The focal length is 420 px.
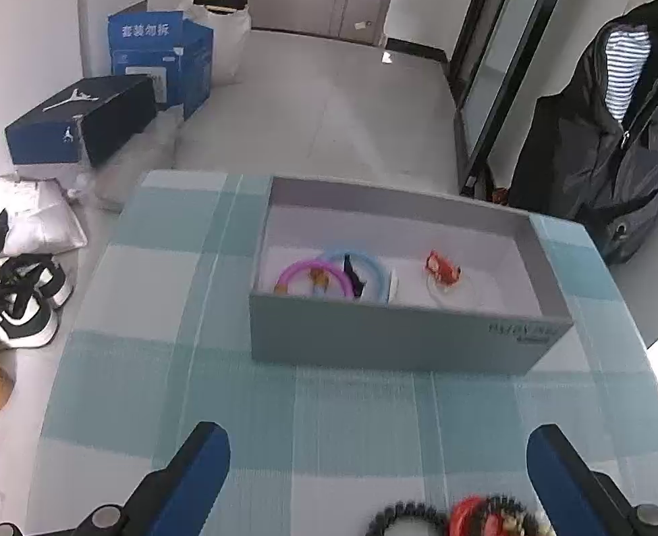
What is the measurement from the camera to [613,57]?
348mm

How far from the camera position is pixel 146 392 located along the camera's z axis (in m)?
0.208

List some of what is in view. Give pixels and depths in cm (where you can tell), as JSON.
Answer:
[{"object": "black backpack", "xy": [627, 130], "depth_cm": 39.9}, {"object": "pink ring", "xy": [299, 274]}, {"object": "blue ring", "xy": [374, 265]}, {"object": "grey open box", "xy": [404, 336], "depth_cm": 21.3}, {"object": "red charm", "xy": [443, 269], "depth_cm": 28.2}, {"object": "table", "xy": [215, 402], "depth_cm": 21.2}]

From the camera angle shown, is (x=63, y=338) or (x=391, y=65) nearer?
(x=63, y=338)

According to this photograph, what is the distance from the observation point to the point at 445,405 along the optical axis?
229 mm

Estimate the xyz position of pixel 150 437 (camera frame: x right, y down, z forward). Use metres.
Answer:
(-0.096, 0.085, 0.191)

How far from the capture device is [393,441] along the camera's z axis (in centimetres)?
21.0

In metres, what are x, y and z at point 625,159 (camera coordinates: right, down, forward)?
(0.359, -0.149, 0.409)

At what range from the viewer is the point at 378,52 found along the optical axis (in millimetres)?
2077

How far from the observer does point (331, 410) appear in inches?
8.61

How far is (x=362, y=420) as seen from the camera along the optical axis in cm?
21.7

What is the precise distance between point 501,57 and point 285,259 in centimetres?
116.2

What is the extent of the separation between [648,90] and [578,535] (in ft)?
1.753

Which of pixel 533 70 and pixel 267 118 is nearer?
pixel 533 70

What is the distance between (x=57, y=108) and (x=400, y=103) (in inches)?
49.66

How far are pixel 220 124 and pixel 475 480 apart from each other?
129.5cm

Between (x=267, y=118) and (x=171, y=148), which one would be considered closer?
(x=171, y=148)

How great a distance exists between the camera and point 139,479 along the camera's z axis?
0.573 feet
